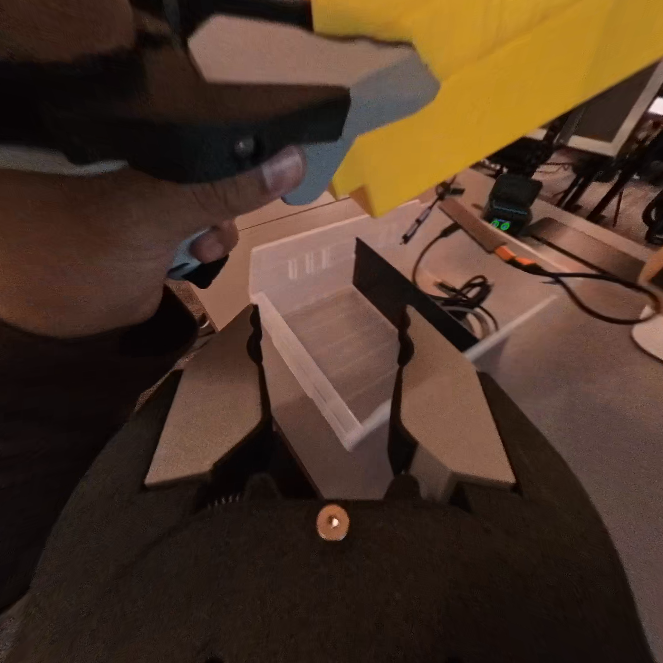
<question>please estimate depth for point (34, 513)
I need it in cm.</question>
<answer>15.3 cm.</answer>
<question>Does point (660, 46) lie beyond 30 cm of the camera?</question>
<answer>No.</answer>
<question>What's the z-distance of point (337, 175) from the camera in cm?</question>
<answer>13.4 cm.</answer>
